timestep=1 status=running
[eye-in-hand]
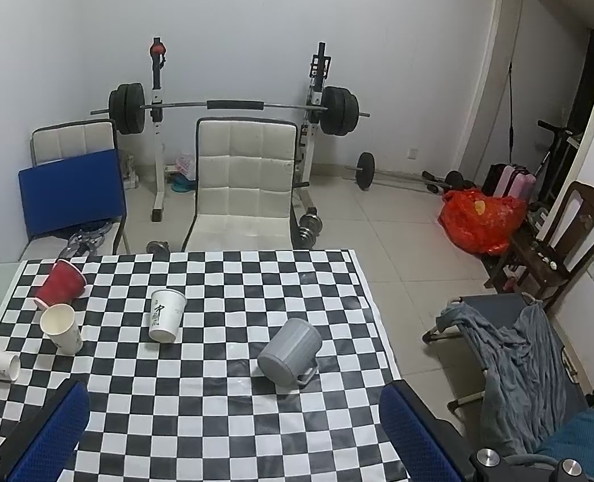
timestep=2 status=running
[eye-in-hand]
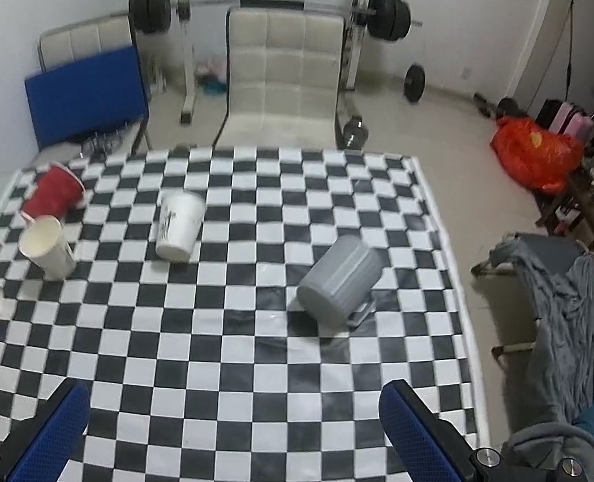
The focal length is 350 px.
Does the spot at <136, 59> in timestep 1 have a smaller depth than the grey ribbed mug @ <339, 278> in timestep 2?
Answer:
no
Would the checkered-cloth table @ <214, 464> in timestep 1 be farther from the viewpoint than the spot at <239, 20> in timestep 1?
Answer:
no
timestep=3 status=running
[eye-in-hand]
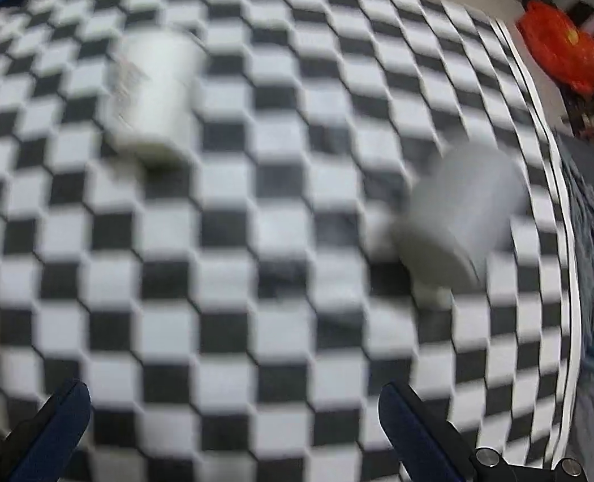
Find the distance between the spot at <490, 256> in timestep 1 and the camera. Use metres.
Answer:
approximately 2.29m
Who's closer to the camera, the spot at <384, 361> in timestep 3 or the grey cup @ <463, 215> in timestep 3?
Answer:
the grey cup @ <463, 215> in timestep 3
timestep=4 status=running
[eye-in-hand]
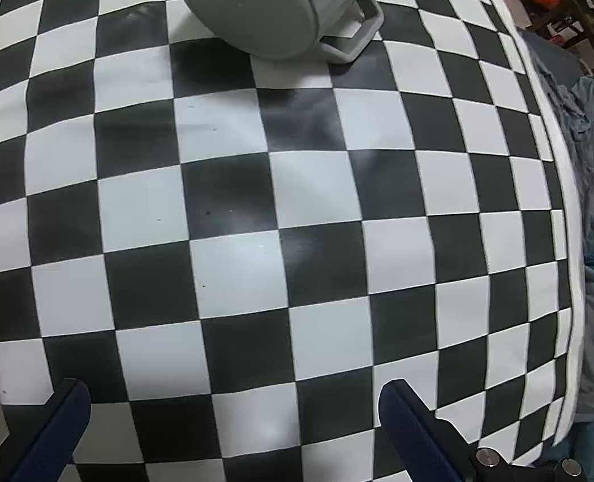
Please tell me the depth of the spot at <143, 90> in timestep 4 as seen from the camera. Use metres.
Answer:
approximately 0.15m
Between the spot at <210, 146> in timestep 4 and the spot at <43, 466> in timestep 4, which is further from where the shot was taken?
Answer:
the spot at <210, 146> in timestep 4
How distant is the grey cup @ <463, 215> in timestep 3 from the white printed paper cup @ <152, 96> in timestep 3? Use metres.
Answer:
approximately 0.21m
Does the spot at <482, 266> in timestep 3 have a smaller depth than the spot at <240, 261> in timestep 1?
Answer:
yes
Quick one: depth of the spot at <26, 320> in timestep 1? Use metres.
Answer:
approximately 0.58m
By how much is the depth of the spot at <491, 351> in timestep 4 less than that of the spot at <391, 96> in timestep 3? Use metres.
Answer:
0.12m
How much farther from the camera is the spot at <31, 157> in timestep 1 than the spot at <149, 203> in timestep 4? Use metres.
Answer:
1.03m
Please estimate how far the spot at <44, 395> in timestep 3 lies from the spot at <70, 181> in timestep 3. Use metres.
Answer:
approximately 0.18m
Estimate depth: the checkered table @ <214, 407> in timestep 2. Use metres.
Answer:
approximately 0.39m
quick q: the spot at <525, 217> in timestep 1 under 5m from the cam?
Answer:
yes
